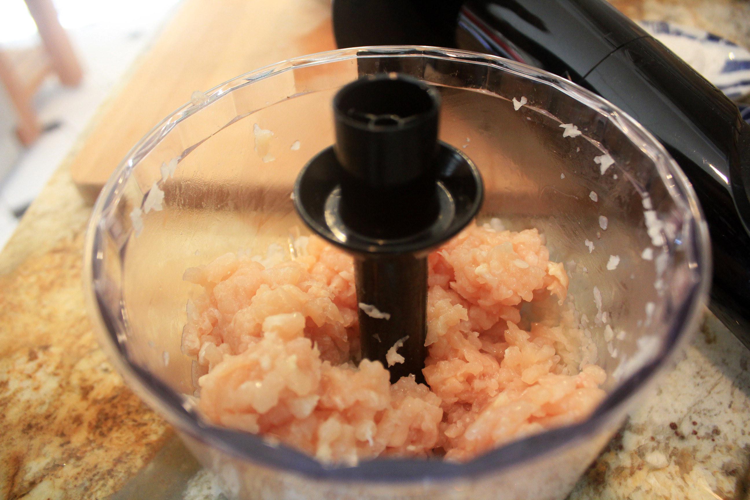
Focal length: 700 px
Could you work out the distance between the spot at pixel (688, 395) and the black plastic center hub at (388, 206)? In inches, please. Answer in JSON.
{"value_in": 4.7}
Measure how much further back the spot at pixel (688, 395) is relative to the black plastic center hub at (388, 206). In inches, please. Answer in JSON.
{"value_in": 2.4}
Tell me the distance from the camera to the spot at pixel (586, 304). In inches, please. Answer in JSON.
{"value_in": 7.7}
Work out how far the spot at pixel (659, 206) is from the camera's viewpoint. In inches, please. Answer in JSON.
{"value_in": 6.3}
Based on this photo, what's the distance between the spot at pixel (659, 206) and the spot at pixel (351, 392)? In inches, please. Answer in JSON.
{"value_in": 3.2}
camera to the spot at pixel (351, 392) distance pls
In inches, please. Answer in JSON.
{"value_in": 6.2}
